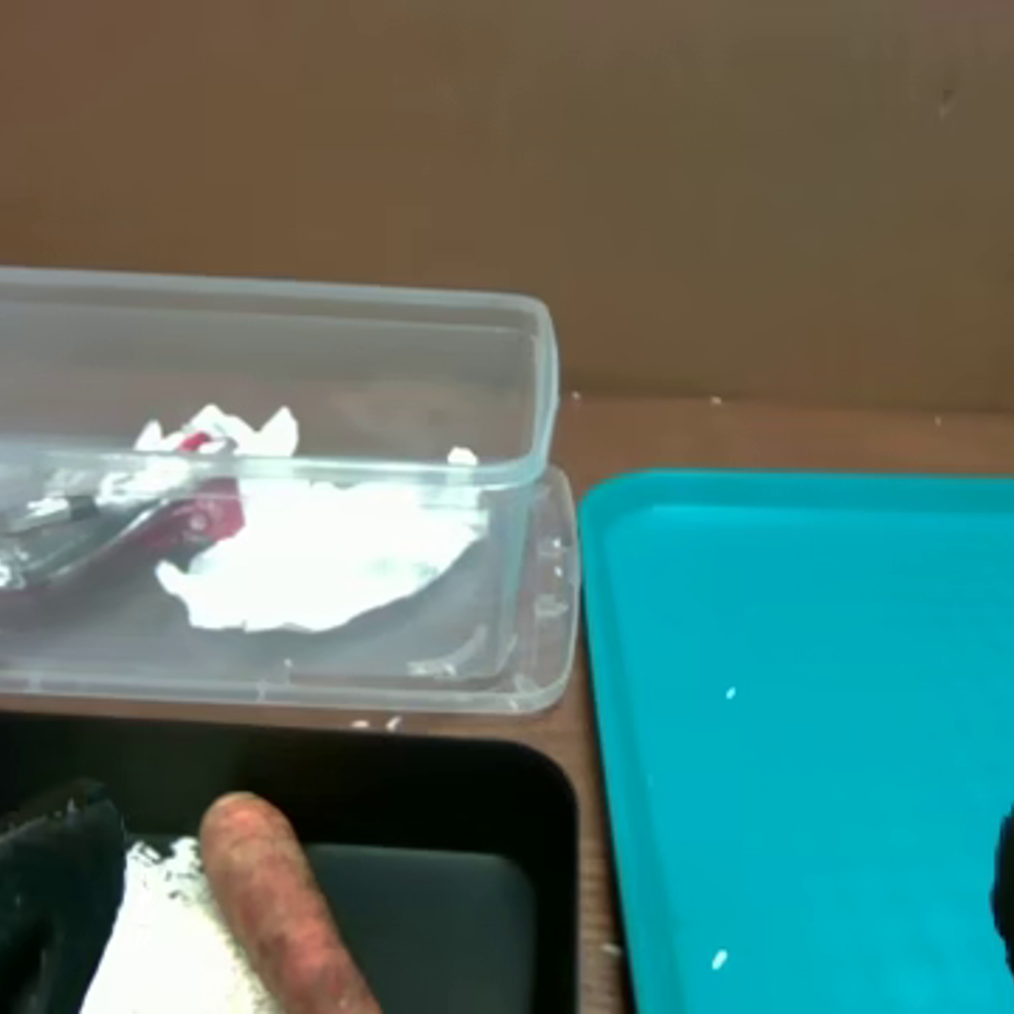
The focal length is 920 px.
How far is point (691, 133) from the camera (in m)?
0.542
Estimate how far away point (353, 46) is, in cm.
52.2
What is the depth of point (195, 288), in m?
0.440
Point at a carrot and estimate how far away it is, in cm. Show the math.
Pixel: (257, 868)
Edges: (234, 937), (320, 895)
Size in pixels = √((320 - 234)² + (937 - 895)²) = 96 px
Real size ≈ 2.4 cm
Depth = focal length × real size / size in pixels = 920 × 2.4 / 96 = 23.0 cm
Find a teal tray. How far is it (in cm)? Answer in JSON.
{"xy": [902, 652], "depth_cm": 38.7}
